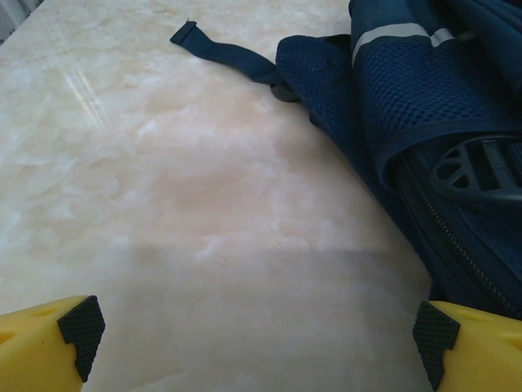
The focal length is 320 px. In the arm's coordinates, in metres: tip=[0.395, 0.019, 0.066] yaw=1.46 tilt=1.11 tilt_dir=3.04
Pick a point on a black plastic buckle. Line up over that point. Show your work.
Black plastic buckle: at (481, 167)
Going straight down, the gripper lands at: (259, 356)
Gap right in the picture: about 0.079 m
Gap up in the picture: about 0.048 m
Picture right, in the arm's axes = (cos(yaw), sin(yaw)) = (cos(1.46), sin(1.46)) = (0.111, 0.994)
Picture up, in the arm's axes = (-sin(yaw), cos(yaw)) = (-0.994, 0.111)
Move = gap right * picture right + gap up * picture up = 0.079 * (0.111, 0.994) + 0.048 * (-0.994, 0.111) = (-0.039, 0.084) m
Target = tip + move = (0.395, 0.019) + (-0.039, 0.084) = (0.356, 0.103) m
Distance to move = sqrt((-0.039)^2 + 0.084^2) = 0.093 m
Lined up before moving (within 0.02 m)? 0.093 >= 0.02, so no
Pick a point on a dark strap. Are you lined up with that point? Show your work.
Dark strap: at (224, 51)
Going straight down, the gripper lands at: (259, 356)
Gap right in the picture: about -0.030 m
Gap up in the picture: about 0.230 m
Picture right, in the arm's axes = (cos(yaw), sin(yaw)) = (cos(1.46), sin(1.46)) = (0.111, 0.994)
Picture up, in the arm's axes = (-sin(yaw), cos(yaw)) = (-0.994, 0.111)
Move = gap right * picture right + gap up * picture up = -0.030 * (0.111, 0.994) + 0.230 * (-0.994, 0.111) = (-0.232, -0.004) m
Target = tip + move = (0.395, 0.019) + (-0.232, -0.004) = (0.163, 0.015) m
Distance to move = sqrt((-0.232)^2 + (-0.004)^2) = 0.232 m
Lined up (within 0.02 m)? 0.232 >= 0.02, so no
